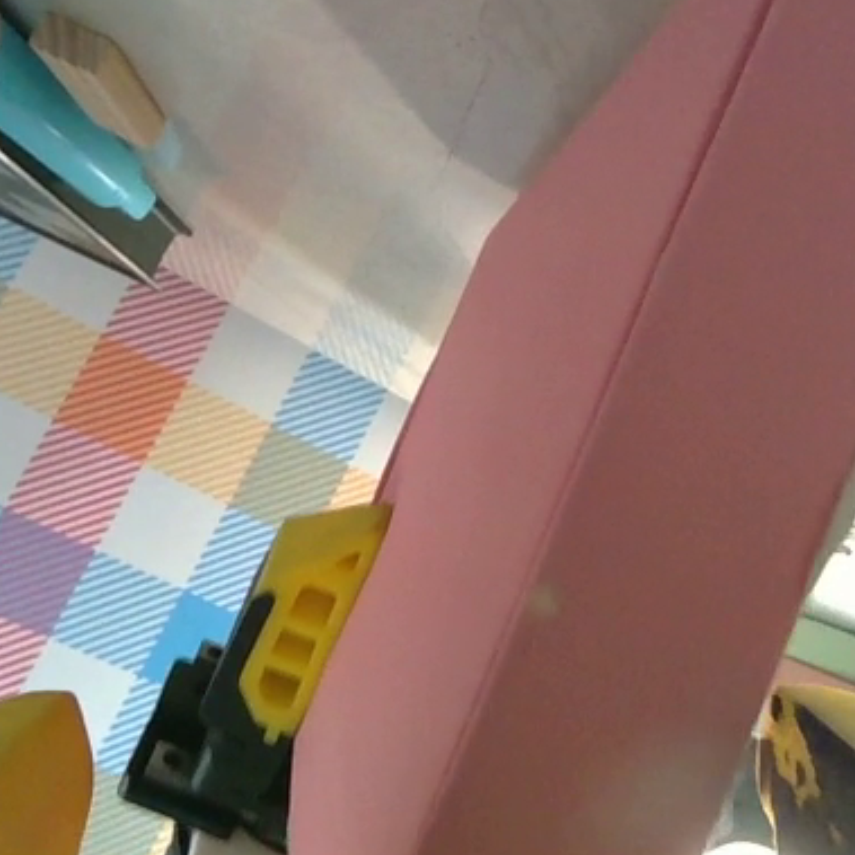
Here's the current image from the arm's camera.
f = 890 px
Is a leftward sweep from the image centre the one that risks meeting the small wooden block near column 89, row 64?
yes
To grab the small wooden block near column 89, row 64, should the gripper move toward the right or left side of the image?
left
